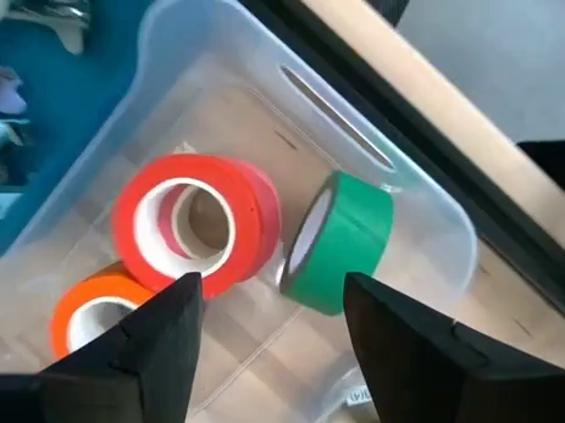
**Which way is the red roll located at (156,260), left or right of the gripper jaws?**
Left

**Let me know the depth of the red roll located at (156,260).**
~17.0 cm

